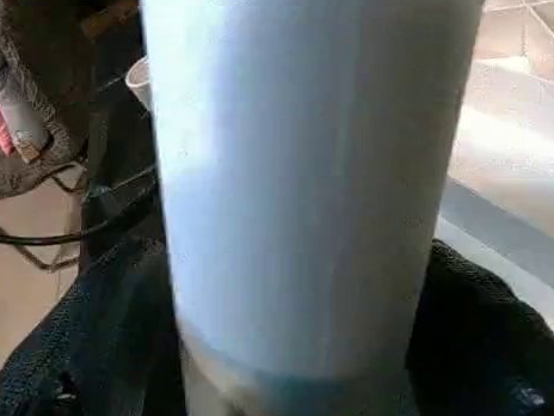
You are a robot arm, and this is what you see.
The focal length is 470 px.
**Question:** Quick one: depth of pixel x=426, y=105 in millimetres?
**Answer:** 58 mm

**Question:** Taking depth into account, what's the distance between pixel x=260, y=218 and pixel x=204, y=205 in millimetres?
**Answer:** 8 mm

**Question:** How far from the camera would you say pixel x=260, y=218 is in millimetres?
**Answer:** 59 mm

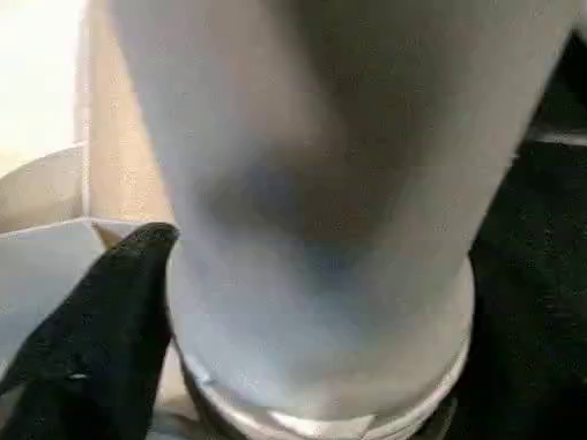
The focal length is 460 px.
**Question:** Quick one: depth of the leg @ x=361, y=146 in millimetres?
**Answer:** 45 mm

**Question:** Taking depth into account, what's the distance between pixel x=483, y=307 and the leg @ x=361, y=146 in millimetres?
**Answer:** 46 mm

**Question:** How far from the camera would you say pixel x=515, y=266 is in millimetres?
**Answer:** 82 mm

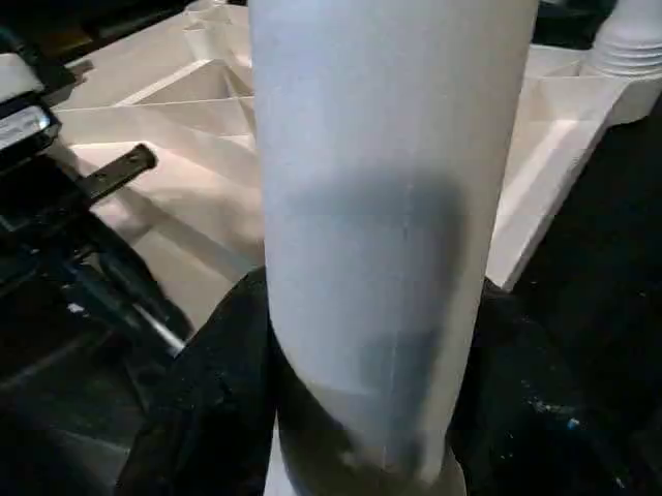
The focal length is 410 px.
**Question:** Quick one: depth of the tube @ x=393, y=207 in millimetres?
**Answer:** 50 mm

**Question:** Taking depth into account, what's the distance between pixel x=359, y=476 and the tube @ x=393, y=207 in millimetres?
**Answer:** 50 mm

**Question:** How far from the camera would you say pixel x=445, y=133 is in millimetres?
**Answer:** 47 mm

